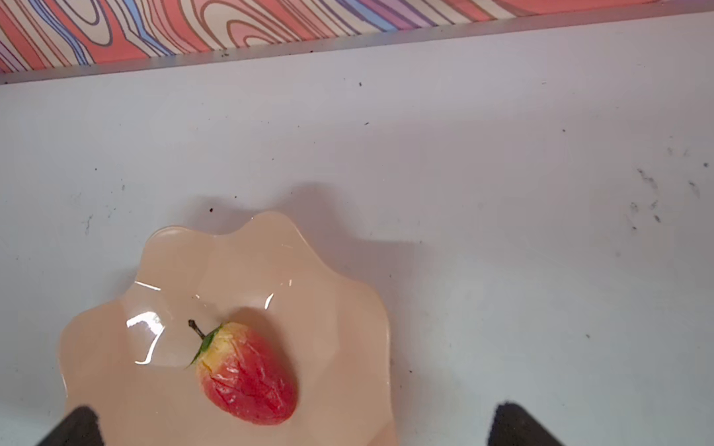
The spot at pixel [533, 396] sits 31.6 centimetres from the camera.
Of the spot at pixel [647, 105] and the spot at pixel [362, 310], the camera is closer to the spot at pixel [362, 310].
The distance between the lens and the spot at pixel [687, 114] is 37.8 centimetres.
